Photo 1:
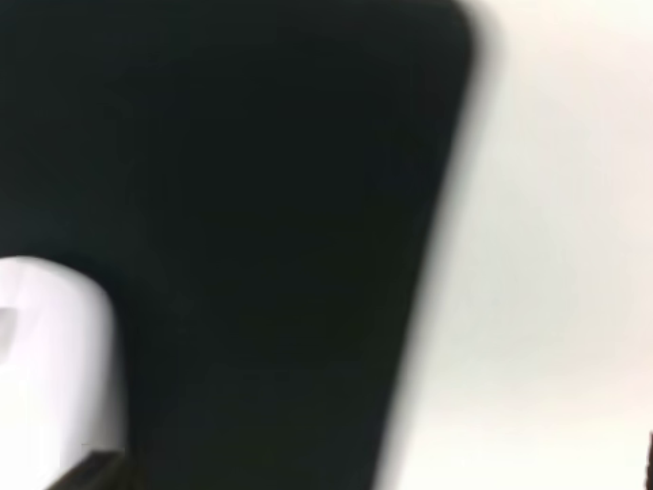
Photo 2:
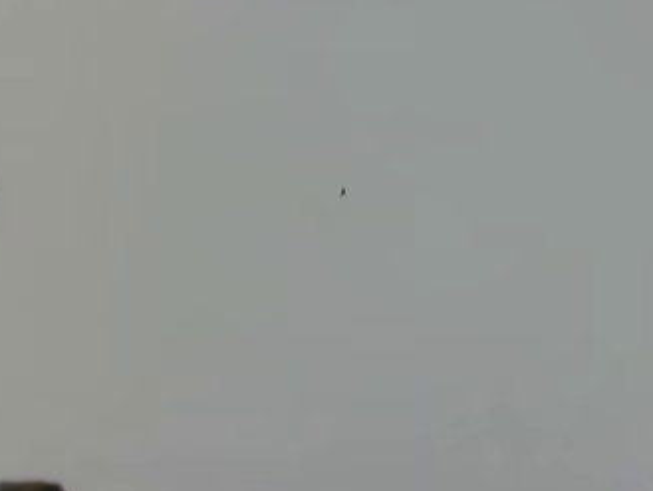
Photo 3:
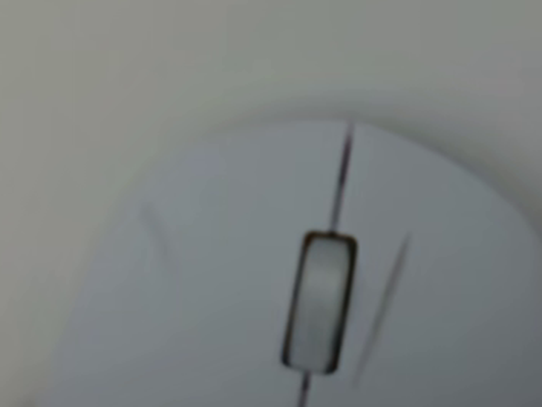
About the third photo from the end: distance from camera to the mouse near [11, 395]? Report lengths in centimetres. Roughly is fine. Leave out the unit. 28
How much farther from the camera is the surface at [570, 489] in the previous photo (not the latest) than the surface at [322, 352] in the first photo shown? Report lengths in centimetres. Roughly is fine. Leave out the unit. 14
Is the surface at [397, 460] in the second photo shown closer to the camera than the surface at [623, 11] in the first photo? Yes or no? no
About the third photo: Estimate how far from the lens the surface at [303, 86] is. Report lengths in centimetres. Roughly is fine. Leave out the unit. 14
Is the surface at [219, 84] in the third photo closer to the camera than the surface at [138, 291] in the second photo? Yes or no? yes
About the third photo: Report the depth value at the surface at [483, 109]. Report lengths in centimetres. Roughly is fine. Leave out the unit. 14
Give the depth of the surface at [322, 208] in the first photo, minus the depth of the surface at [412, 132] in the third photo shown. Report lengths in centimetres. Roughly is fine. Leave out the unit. 13
